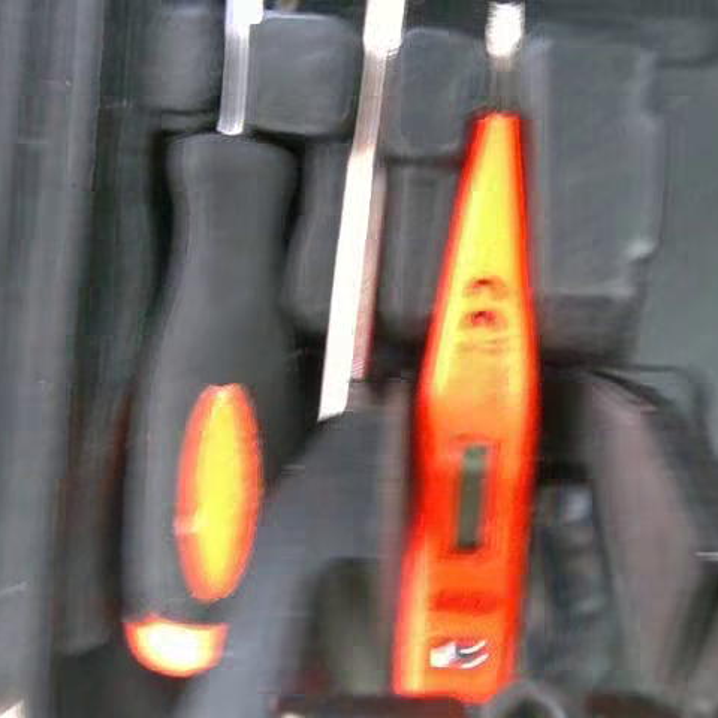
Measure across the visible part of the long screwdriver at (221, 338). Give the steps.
True size ≈ 2.0 cm
Edges: (157, 330), (292, 348)
Size in the image = sqrt((292 - 157)^2 + (348 - 330)^2) = 136 px
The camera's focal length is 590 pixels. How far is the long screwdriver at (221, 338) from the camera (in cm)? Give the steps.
Distance from the camera = focal length * true size / size in the image = 590 * 2.0 / 136 = 8.7 cm
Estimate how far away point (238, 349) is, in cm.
8.8
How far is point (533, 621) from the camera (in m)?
0.089
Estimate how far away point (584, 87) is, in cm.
8.9
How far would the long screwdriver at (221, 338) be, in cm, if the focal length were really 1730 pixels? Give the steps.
Distance from the camera = focal length * true size / size in the image = 1730 * 2.0 / 136 = 25.4 cm
